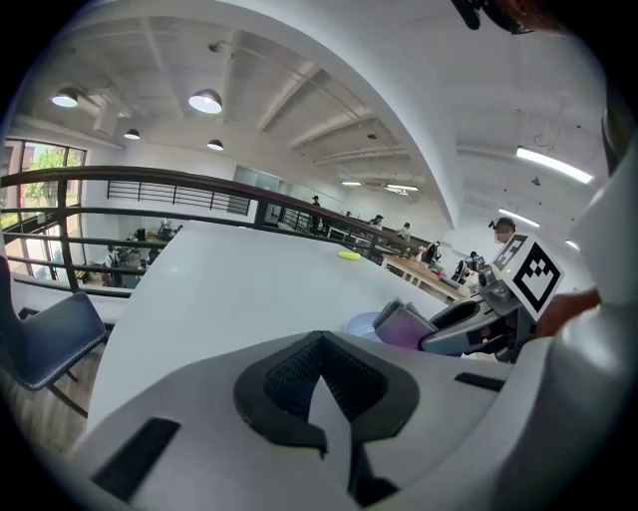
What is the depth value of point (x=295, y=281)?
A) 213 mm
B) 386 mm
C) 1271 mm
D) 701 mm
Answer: B
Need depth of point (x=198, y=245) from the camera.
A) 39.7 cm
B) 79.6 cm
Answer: A
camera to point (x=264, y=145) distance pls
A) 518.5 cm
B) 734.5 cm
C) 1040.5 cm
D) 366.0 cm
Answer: A
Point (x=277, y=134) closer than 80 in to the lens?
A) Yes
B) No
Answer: B
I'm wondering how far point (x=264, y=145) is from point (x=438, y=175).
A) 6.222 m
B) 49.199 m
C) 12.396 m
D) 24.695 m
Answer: A
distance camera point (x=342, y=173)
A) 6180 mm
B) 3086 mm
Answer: A
